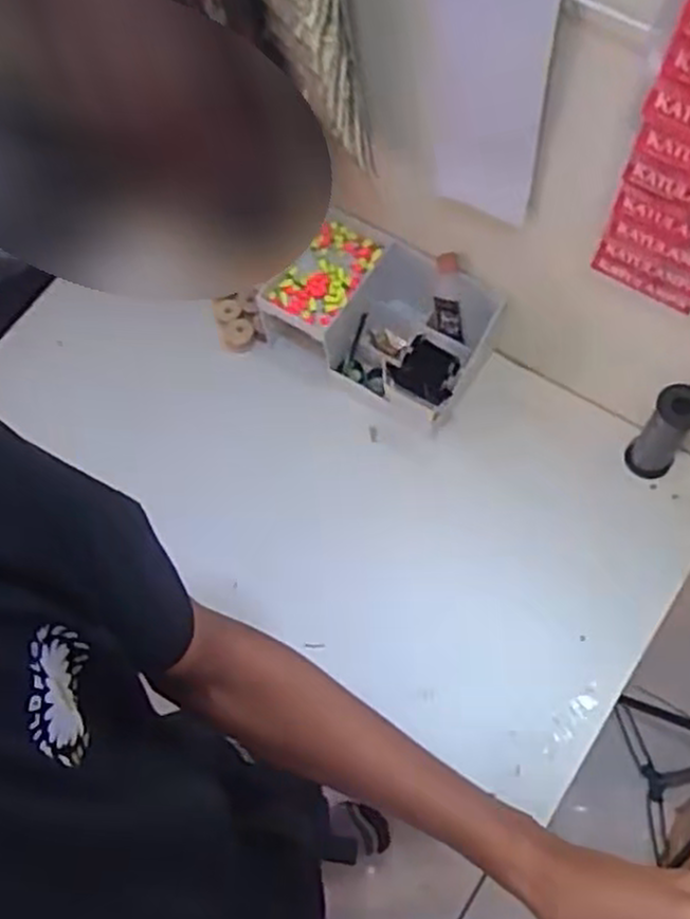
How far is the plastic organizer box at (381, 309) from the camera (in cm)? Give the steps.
Opposite edges: (297, 261), (467, 389)
Physical size ~ 23.8 cm
Size in pixels = sqrt((467 - 297)**2 + (389 - 261)**2) = 213 px
Focal length ~ 830 px
Distance = focal length * physical size / size in pixels = 830 * 23.8 / 213 = 92.7 cm
